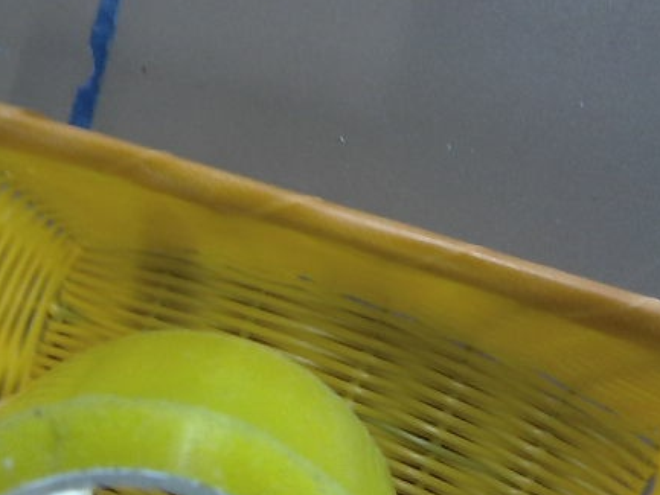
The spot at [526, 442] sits 24.8cm from the camera.
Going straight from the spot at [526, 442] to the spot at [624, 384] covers 4.3cm.
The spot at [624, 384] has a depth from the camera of 22.2cm.
